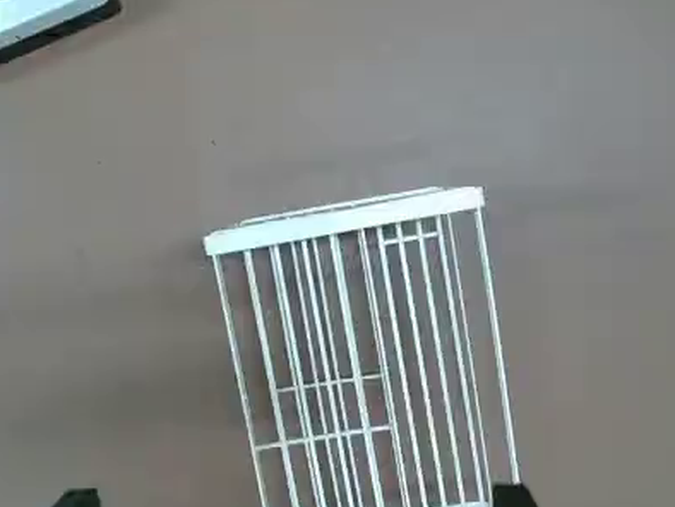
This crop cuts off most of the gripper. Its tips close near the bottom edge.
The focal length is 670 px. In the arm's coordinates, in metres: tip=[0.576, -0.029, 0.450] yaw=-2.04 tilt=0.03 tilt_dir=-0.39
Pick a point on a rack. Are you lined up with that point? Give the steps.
Rack: at (341, 220)
Where the gripper would land: (333, 277)
Offset right in the picture ≈ 0.008 m
Offset up in the picture ≈ 0.055 m
Picture right, in the arm's axes = (cos(yaw), sin(yaw)) = (cos(-2.04), sin(-2.04)) = (-0.452, -0.892)
Picture up, in the arm's axes = (-sin(yaw), cos(yaw)) = (0.892, -0.452)
Move = offset right × picture right + offset up × picture up = 0.008 × (-0.452, -0.892) + 0.055 × (0.892, -0.452) = (0.045, -0.032) m
Goal = tip + move = (0.576, -0.029) + (0.045, -0.032) = (0.621, -0.061) m
Length of the move = √(0.045² + (-0.032)²) = 0.055 m
Lined up (within 0.02 m)? 0.055 ≥ 0.02, so no
